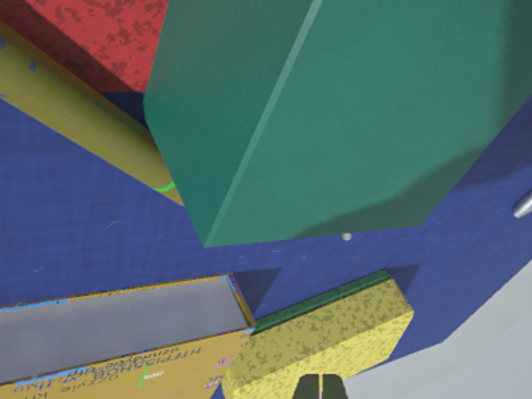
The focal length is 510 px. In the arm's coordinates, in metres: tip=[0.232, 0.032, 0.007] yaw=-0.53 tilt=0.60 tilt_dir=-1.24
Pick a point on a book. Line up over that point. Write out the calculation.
Book: pixel (106, 387)
Where the gripper would land if it went straight down: (195, 134)
Error right in the picture ≈ -0.060 m
Error up in the picture ≈ -0.068 m
Picture right, in the arm's axes = (cos(yaw), sin(yaw)) = (cos(-0.53), sin(-0.53)) = (0.863, -0.506)
Picture up, in the arm's axes = (-sin(yaw), cos(yaw)) = (0.506, 0.863)
Move = error right · picture right + error up · picture up = -0.060 · (0.863, -0.506) + (-0.068) · (0.506, 0.863) = (-0.086, -0.028) m
Target = tip + move = (0.232, 0.032) + (-0.086, -0.028) = (0.146, 0.004) m
Length of the move = √((-0.086)² + (-0.028)²) = 0.090 m
Lined up before the move (within 0.02 m)? 0.090 ≥ 0.02, so no
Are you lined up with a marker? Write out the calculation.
Marker: pixel (76, 110)
Where the gripper would land if it went straight down: (195, 134)
Error right in the picture ≈ -0.022 m
Error up in the picture ≈ 0.030 m
Picture right, in the arm's axes = (cos(yaw), sin(yaw)) = (cos(-0.53), sin(-0.53)) = (0.863, -0.506)
Picture up, in the arm's axes = (-sin(yaw), cos(yaw)) = (0.506, 0.863)
Move = error right · picture right + error up · picture up = -0.022 · (0.863, -0.506) + 0.030 · (0.506, 0.863) = (-0.004, 0.037) m
Target = tip + move = (0.232, 0.032) + (-0.004, 0.037) = (0.228, 0.069) m
Length of the move = √((-0.004)² + 0.037²) = 0.037 m
Lined up (within 0.02 m)? 0.037 ≥ 0.02, so no
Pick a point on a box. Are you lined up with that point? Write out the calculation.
Box: pixel (340, 105)
Where the gripper would land if it went straight down: (195, 134)
Error right in the picture ≈ 0.020 m
Error up in the picture ≈ 0.041 m
Picture right, in the arm's axes = (cos(yaw), sin(yaw)) = (cos(-0.53), sin(-0.53)) = (0.863, -0.506)
Picture up, in the arm's axes = (-sin(yaw), cos(yaw)) = (0.506, 0.863)
Move = error right · picture right + error up · picture up = 0.020 · (0.863, -0.506) + 0.041 · (0.506, 0.863) = (0.038, 0.025) m
Target = tip + move = (0.232, 0.032) + (0.038, 0.025) = (0.270, 0.057) m
Length of the move = √(0.038² + 0.025²) = 0.045 m
Lined up (within 0.02 m)? 0.045 ≥ 0.02, so no
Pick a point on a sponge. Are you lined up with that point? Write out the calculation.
Sponge: pixel (315, 343)
Where the gripper would land if it went straight down: (195, 134)
Error right in the picture ≈ 0.018 m
Error up in the picture ≈ -0.134 m
Picture right, in the arm's axes = (cos(yaw), sin(yaw)) = (cos(-0.53), sin(-0.53)) = (0.863, -0.506)
Picture up, in the arm's axes = (-sin(yaw), cos(yaw)) = (0.506, 0.863)
Move = error right · picture right + error up · picture up = 0.018 · (0.863, -0.506) + (-0.134) · (0.506, 0.863) = (-0.052, -0.125) m
Target = tip + move = (0.232, 0.032) + (-0.052, -0.125) = (0.180, -0.093) m
Length of the move = √((-0.052)² + (-0.125)²) = 0.135 m
Lined up (within 0.02 m)? 0.135 ≥ 0.02, so no
